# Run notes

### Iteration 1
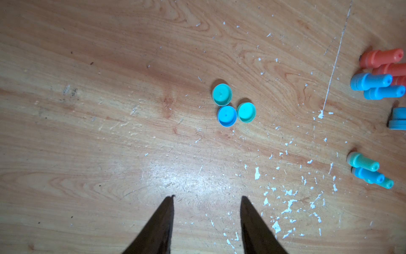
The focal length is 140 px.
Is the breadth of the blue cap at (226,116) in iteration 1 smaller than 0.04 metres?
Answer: yep

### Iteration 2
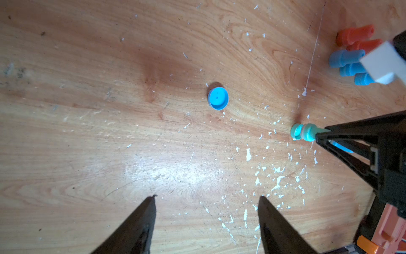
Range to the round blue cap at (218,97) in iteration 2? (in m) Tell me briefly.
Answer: Close to 0.181 metres.
